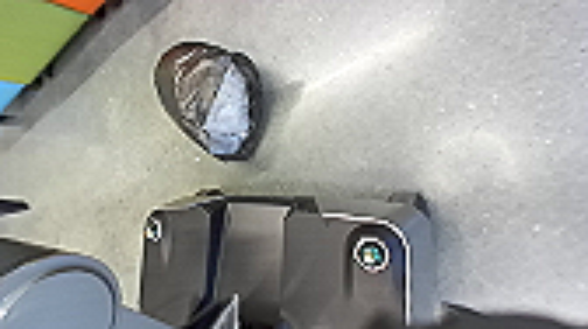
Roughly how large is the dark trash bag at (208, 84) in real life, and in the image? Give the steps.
Physical span ≈ 26.6 cm
Opposite edges: (208, 47), (208, 152)
Apparent span = 152 - 47 = 105 px
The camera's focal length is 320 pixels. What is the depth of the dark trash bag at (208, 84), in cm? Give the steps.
Distance from the camera = focal length · physical span / apparent span = 320 · 26.6 / 105 = 81.1 cm
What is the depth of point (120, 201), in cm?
131.9
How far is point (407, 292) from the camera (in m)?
0.484
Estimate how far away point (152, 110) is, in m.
1.213
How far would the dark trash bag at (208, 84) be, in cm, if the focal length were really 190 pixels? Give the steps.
Distance from the camera = focal length · physical span / apparent span = 190 · 26.6 / 105 = 48.1 cm
